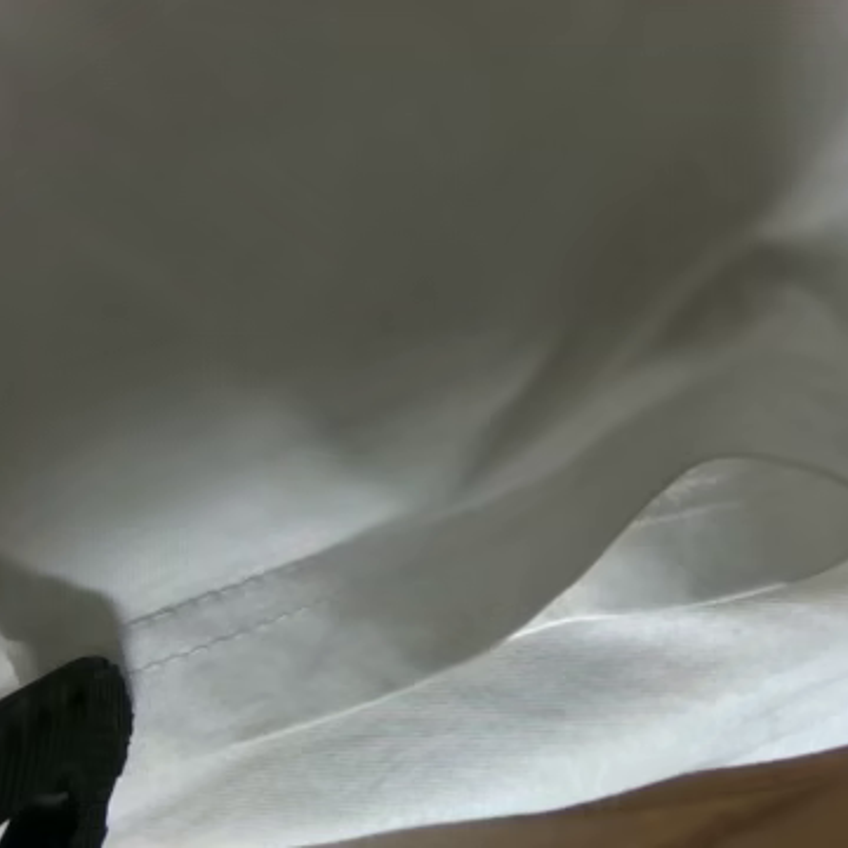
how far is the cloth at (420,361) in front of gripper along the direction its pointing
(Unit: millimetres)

~30 mm.

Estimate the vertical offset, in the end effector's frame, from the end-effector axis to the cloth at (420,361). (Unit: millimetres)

33 mm up.

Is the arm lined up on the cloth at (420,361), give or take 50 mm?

Yep.

